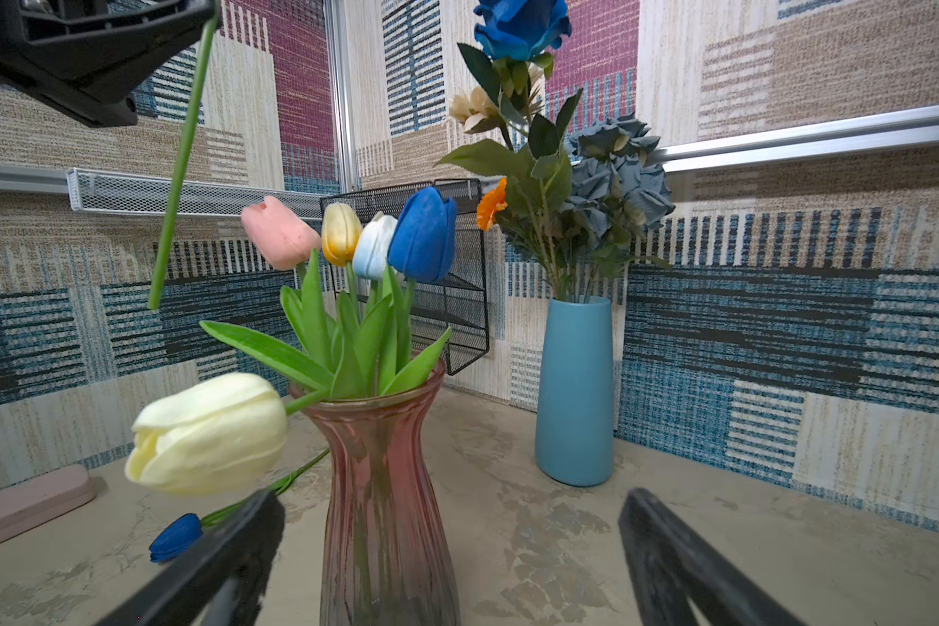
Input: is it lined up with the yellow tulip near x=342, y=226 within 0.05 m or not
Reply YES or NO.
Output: NO.
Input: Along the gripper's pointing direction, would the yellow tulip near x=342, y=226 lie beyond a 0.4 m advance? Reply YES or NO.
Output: NO.
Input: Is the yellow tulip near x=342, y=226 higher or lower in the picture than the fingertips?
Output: Higher.
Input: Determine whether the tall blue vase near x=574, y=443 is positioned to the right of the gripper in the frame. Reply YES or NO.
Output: YES.
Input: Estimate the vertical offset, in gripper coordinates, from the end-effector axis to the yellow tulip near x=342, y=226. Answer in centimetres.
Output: Up: 2.1 cm.
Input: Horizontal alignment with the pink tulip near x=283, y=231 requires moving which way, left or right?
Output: Left.
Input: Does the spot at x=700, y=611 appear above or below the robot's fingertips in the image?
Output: Below.
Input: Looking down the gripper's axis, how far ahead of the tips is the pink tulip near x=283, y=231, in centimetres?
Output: 15.7 cm.
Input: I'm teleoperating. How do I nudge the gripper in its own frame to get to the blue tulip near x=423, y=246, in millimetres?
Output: Left: 12 mm / up: 34 mm / forward: 113 mm.
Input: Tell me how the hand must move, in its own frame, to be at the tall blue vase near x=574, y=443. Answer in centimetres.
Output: Right: 15.3 cm / down: 24.1 cm / forward: 25.4 cm.
